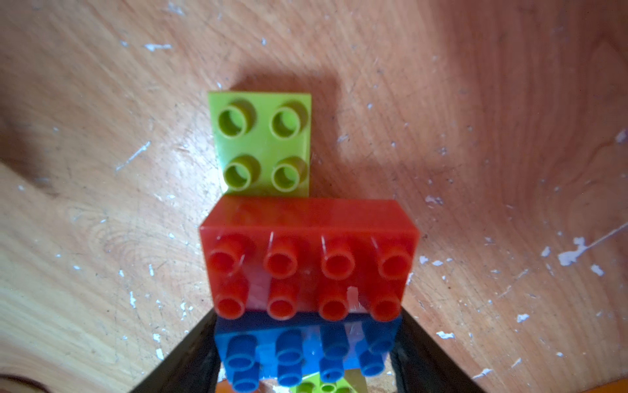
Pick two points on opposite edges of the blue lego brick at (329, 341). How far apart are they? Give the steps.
Physical size ≈ 6.4 cm
Edge pixels: (219, 355), (395, 334)
Size in the image = √((395 − 219)² + (355 − 334)²) = 177 px
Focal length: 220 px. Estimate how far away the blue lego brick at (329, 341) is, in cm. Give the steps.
Distance = focal length × physical size ÷ size in the image = 220 × 6.4 ÷ 177 = 8.0 cm
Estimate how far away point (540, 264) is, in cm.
11.6
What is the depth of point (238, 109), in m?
0.07
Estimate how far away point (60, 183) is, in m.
0.10
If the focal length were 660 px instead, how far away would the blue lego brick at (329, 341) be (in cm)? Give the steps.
Distance = focal length × physical size ÷ size in the image = 660 × 6.4 ÷ 177 = 23.9 cm
